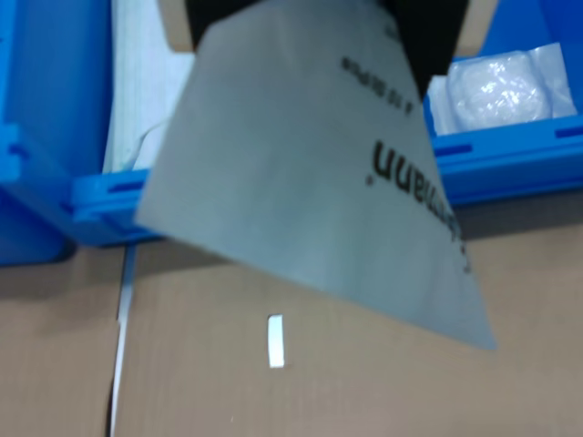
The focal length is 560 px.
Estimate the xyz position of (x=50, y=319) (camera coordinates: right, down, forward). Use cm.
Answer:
(-13.3, 5.6, 31.0)

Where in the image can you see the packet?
(309,173)

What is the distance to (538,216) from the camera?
12.33 inches

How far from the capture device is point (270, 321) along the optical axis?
29.8 cm

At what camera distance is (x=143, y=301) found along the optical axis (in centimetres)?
31.0

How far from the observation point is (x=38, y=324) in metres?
0.309

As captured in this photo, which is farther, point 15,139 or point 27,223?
point 27,223

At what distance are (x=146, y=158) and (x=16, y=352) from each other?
12.5cm

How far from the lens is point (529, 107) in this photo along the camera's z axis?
31.0 cm

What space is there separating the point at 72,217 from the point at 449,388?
0.201 meters

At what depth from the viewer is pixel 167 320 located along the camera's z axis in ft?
0.996

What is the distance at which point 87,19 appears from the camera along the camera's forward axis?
0.342 metres

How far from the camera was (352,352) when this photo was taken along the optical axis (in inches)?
11.27

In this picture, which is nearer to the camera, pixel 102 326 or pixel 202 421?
pixel 202 421

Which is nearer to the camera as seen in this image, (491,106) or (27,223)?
(27,223)

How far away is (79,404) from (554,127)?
0.878 feet

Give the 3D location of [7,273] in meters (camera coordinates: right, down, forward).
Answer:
(-0.165, 0.032, 0.327)

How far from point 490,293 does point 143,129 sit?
215 millimetres
